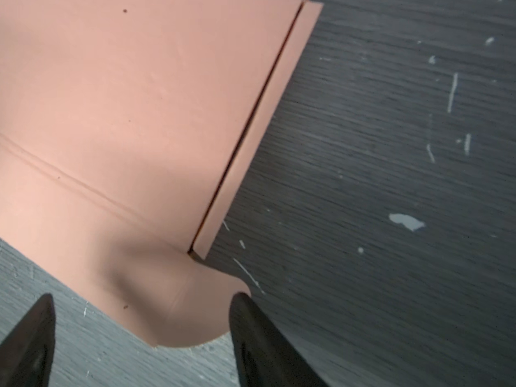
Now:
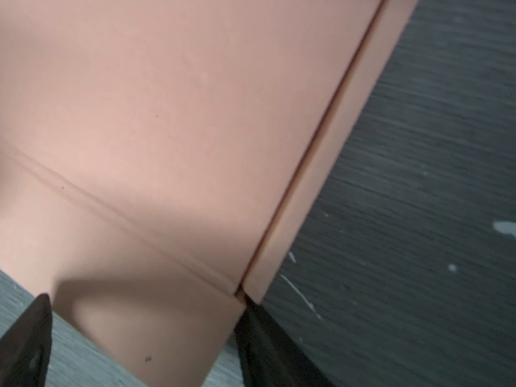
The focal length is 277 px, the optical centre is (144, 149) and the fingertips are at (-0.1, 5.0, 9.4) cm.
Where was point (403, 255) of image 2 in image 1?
[325, 240]
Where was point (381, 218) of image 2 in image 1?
[309, 212]
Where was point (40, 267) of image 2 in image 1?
[41, 242]
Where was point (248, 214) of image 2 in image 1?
[196, 192]
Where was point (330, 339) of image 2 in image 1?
[271, 310]
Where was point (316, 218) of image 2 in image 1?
[260, 213]
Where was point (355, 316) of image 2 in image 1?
[289, 290]
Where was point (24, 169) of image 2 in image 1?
[28, 164]
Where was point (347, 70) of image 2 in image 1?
[263, 86]
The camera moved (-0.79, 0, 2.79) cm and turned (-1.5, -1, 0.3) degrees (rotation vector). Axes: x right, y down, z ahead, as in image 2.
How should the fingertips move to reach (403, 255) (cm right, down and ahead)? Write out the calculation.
Same point in image 1: (325, 240)
Lens distortion: small
Corrected for the turn = (325, 240) rotated by (1.5, 1, -0.3) degrees = (331, 232)
Parallax in x = 331 - 403 = -72 px
Pixels from centre = 331 - 144 = 187 px
Depth = (focal length * move right - pixels from centre * move ahead) / parallax = (277 * (-0.79) - 187 * 2.79) / (-72) = (-218.83 - 521.73) / (-72) = -740.56 / (-72) = 10.3 cm
Right of the camera: about 9.7 cm
Down from the camera: about 3.7 cm
From the fingertips = (right, down, depth) - fingertips = (9.7, 3.7, 10.3) - (-0.1, 5.0, 9.4) = (9.8, -1.3, 0.9) cm
Between the fingers? no
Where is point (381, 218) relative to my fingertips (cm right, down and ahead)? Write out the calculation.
Same point in image 1: (309, 212)
Lens distortion: small
Corrected for the turn = (309, 212) rotated by (1.5, 1, -0.3) degrees = (315, 204)
Parallax in x = 315 - 381 = -66 px
Pixels from centre = 315 - 144 = 171 px
Depth = (focal length * move right - pixels from centre * move ahead) / parallax = (277 * (-0.79) - 171 * 2.79) / (-66) = (-218.83 - 477.09) / (-66) = -695.92 / (-66) = 10.5 cm
Right of the camera: about 9.0 cm
Down from the camera: about 2.4 cm
From the fingertips = (right, down, depth) - fingertips = (9.0, 2.4, 10.5) - (-0.1, 5.0, 9.4) = (9.1, -2.6, 1.1) cm
Between the fingers? no
